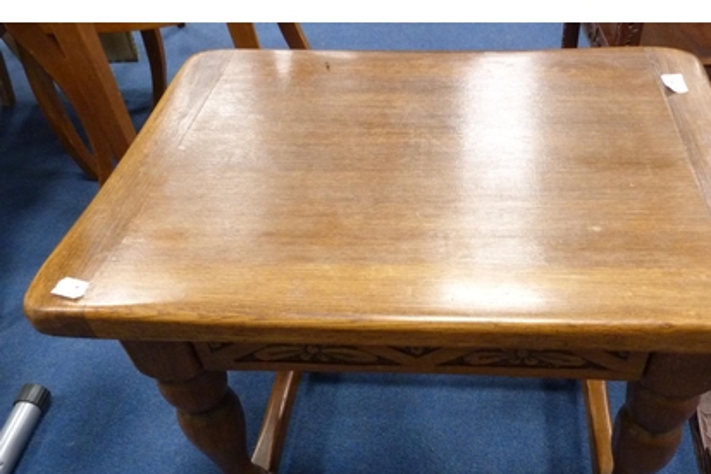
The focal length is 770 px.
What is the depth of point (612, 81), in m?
0.797
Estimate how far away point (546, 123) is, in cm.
75.1
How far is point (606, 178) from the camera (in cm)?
69.0
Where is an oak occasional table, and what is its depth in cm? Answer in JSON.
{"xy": [438, 255], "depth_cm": 62.8}
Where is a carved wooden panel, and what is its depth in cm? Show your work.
Position in the image: (420, 361)
Edge pixels: (200, 354), (644, 364)
Size in the image = sqrt((644 - 200)^2 + (364 - 354)^2) = 444 px
Real size: about 37.4 cm
Depth = focal length * real size / size in the image = 770 * 37.4 / 444 = 64.9 cm
